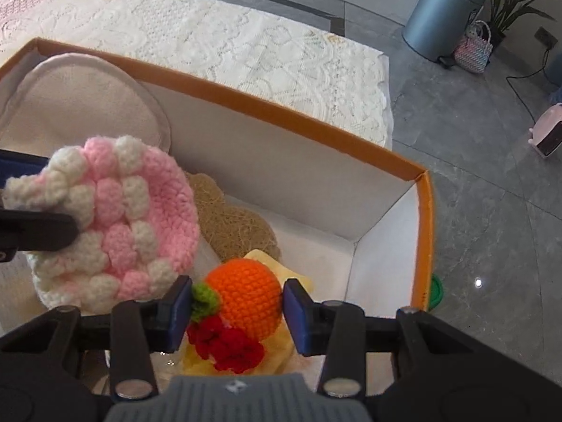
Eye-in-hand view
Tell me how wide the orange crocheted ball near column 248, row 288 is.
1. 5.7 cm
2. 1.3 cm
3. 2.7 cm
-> 3. 2.7 cm
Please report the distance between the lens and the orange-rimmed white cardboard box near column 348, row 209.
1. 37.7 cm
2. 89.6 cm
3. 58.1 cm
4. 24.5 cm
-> 4. 24.5 cm
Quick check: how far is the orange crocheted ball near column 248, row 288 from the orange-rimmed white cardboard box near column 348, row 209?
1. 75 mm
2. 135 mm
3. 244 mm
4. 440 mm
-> 2. 135 mm
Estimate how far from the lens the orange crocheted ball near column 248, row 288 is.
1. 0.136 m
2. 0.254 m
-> 1. 0.136 m
